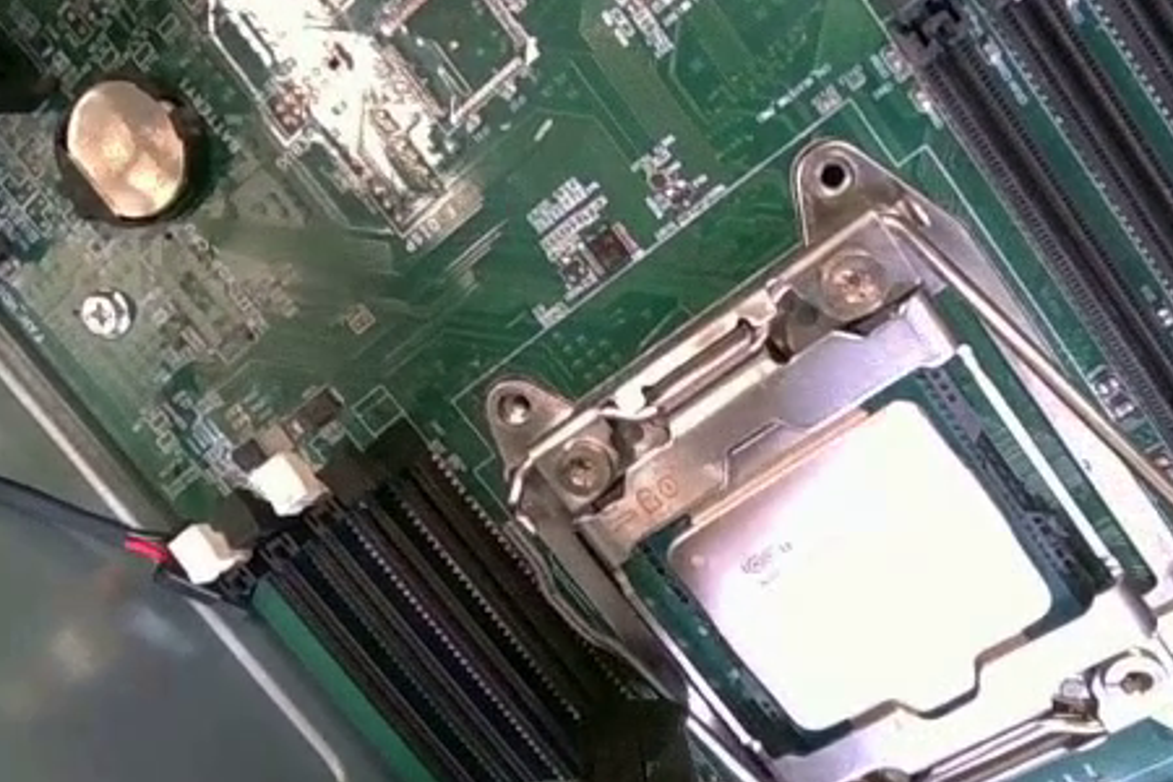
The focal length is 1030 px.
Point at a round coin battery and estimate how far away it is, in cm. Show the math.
Pixel: (134, 142)
Edge pixels: (81, 93), (184, 196)
Span in pixels = sqrt((184 - 81)^2 + (196 - 93)^2) = 146 px
Real span ≈ 2.1 cm
Depth = focal length * real span / span in pixels = 1030 * 2.1 / 146 = 14.8 cm
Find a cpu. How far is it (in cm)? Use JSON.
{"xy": [892, 564], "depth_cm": 14.5}
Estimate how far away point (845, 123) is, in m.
0.135
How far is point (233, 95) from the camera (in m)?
0.152
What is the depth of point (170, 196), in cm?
15.4
